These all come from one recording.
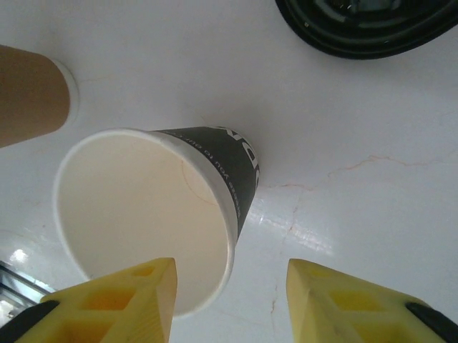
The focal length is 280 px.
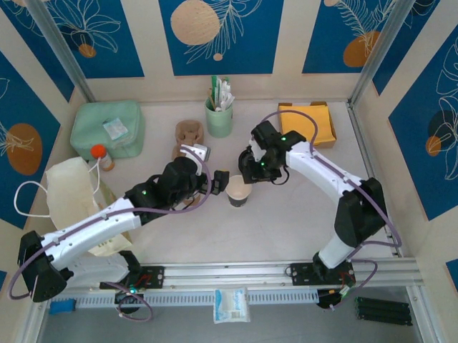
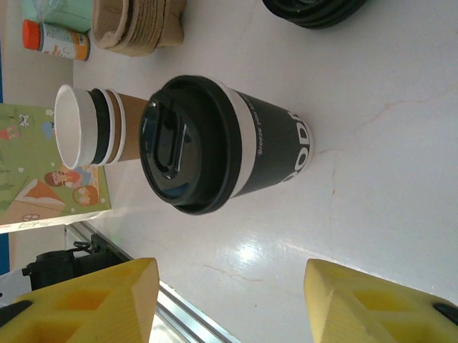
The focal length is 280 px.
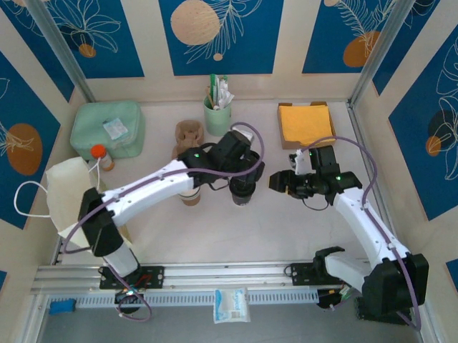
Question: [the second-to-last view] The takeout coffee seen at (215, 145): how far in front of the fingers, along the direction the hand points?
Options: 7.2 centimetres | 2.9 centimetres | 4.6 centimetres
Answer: 7.2 centimetres

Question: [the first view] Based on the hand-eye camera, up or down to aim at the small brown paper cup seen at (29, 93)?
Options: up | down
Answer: up

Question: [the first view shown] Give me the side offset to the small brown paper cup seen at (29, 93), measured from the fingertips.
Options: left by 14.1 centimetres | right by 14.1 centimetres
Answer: left by 14.1 centimetres

